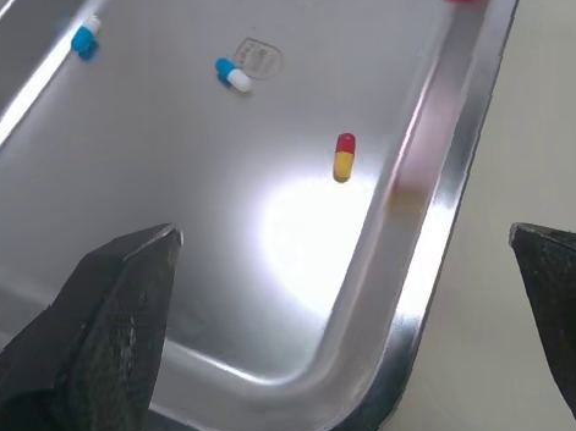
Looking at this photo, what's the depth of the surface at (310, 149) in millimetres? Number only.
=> 204
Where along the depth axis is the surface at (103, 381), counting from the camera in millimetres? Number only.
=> 66
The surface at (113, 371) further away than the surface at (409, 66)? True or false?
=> False.
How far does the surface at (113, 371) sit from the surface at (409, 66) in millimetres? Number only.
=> 190
